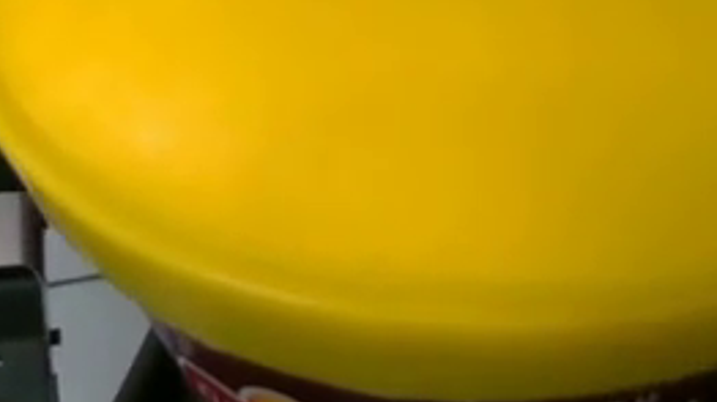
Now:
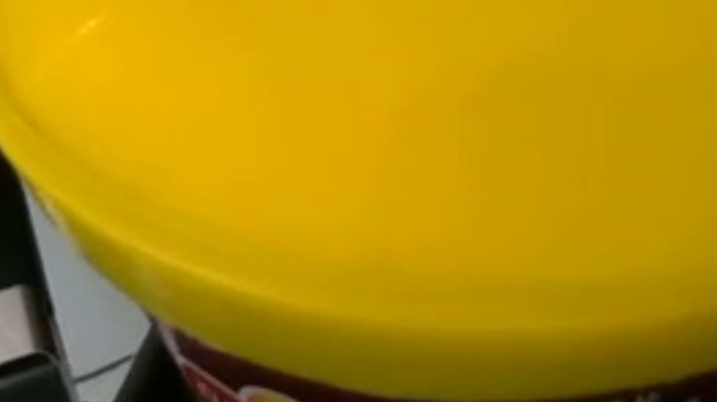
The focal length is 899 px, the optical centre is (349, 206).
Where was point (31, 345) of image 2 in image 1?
[16, 257]
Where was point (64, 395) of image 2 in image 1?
[38, 317]
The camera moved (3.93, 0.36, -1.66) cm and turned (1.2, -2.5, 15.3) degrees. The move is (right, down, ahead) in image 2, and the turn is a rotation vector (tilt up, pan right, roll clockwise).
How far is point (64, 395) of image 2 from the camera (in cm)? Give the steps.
In image 1: (38, 317)
Lens distortion: small
Without the rotation = (38, 317) rotated by (-1.2, 2.5, -15.3) degrees = (122, 407)
Shift in x = 122 - 64 = 58 px
Pixels from centre = 122 - 349 = -227 px
Depth = (focal length × move right - pixels from centre × move ahead) / shift = (899 × 3.93 - (-227) × (-1.66)) / 58 = (3533.07 - 376.82) / 58 = 3156.25 / 58 = 54.4 cm
